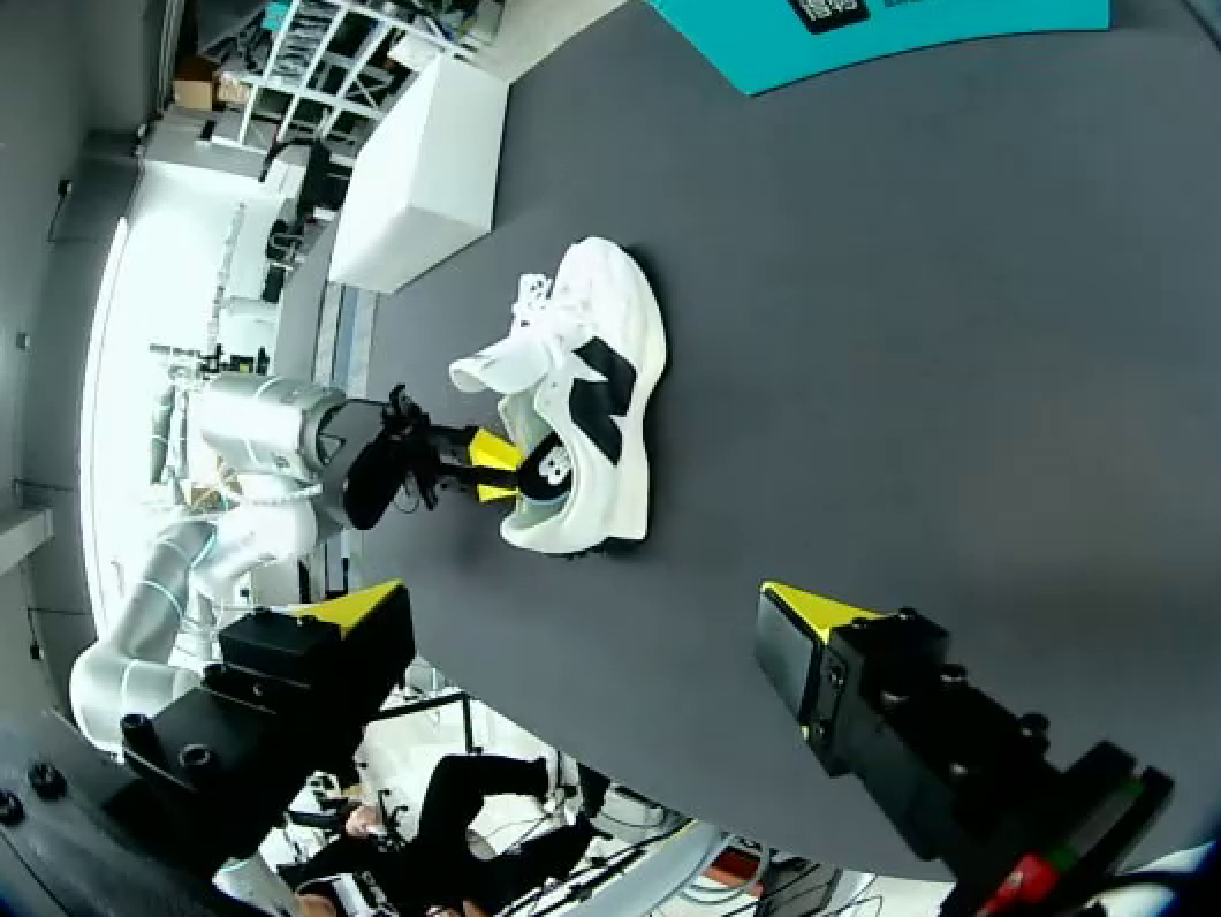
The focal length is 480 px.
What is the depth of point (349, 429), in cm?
38.3
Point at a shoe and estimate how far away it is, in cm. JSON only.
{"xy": [577, 367], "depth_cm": 39.2}
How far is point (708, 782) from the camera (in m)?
0.34
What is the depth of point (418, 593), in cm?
74.9
